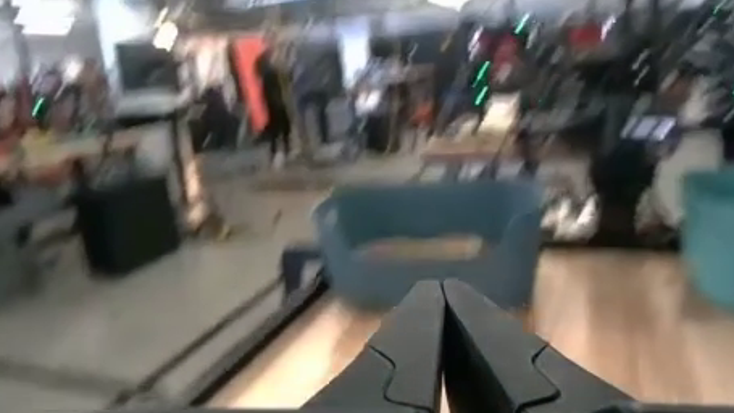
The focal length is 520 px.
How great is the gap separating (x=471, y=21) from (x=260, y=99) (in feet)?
7.164

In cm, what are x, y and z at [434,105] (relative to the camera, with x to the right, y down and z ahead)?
(68.2, -100.3, 519.9)

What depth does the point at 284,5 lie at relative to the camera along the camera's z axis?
204.48 inches

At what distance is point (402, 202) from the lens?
0.744 m

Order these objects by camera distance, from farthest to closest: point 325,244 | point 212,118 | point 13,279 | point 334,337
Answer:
point 212,118 > point 13,279 > point 325,244 > point 334,337

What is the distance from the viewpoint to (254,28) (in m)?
5.270

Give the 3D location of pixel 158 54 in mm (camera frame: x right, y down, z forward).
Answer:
(-1641, -1206, 4237)

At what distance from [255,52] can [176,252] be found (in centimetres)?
230.7

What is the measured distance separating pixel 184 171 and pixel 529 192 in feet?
14.707

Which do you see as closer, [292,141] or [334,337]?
[334,337]

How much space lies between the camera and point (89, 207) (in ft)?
11.161

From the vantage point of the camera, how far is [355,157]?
17.978 feet

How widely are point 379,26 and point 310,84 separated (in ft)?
2.954

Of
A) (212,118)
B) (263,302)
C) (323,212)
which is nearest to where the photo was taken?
(323,212)

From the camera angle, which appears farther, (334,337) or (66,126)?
(66,126)

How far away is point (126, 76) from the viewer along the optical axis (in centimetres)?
409.0

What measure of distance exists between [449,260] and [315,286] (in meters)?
0.193

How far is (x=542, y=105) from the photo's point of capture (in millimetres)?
612

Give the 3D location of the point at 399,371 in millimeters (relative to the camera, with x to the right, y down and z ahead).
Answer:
(4, 21, 66)

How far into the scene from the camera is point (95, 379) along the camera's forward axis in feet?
7.430

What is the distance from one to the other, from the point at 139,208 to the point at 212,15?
2539mm

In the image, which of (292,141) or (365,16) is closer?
(365,16)

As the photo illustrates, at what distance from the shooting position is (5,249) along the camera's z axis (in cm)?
358.4
